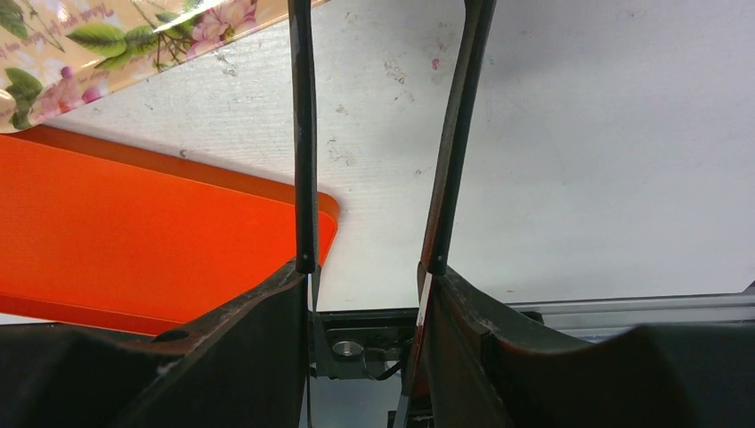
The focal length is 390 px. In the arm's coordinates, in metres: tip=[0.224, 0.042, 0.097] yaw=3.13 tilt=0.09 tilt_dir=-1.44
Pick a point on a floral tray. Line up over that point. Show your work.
Floral tray: at (82, 46)
Where the gripper would land: (370, 132)
Error right in the image: about -0.134 m
Error up in the image: about 0.046 m
Image right, in the arm's axes = (cos(yaw), sin(yaw)) = (cos(3.13), sin(3.13)) = (-1.000, 0.012)
Image up, in the arm's axes = (-sin(yaw), cos(yaw)) = (-0.012, -1.000)
Move = error right * image right + error up * image up = -0.134 * (-1.000, 0.012) + 0.046 * (-0.012, -1.000) = (0.133, -0.048) m
Goal = tip + move = (0.224, 0.042) + (0.133, -0.048) = (0.357, -0.006) m
Distance to move = sqrt(0.133^2 + (-0.048)^2) = 0.141 m
Lined up before moving (within 0.02 m)? 0.141 >= 0.02, so no
